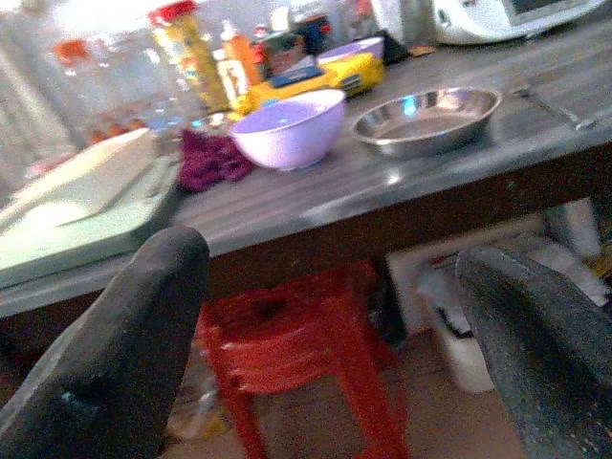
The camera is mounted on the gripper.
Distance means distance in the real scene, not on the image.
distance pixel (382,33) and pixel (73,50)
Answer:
26.7 in
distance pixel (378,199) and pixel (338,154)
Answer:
4.8 in
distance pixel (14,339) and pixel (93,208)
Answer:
7.3 in
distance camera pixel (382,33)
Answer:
32.3 in
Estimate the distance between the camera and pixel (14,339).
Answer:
18.2 in
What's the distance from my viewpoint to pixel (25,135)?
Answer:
36.8 in
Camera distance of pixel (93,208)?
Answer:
18.2 in
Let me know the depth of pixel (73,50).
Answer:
33.3 in
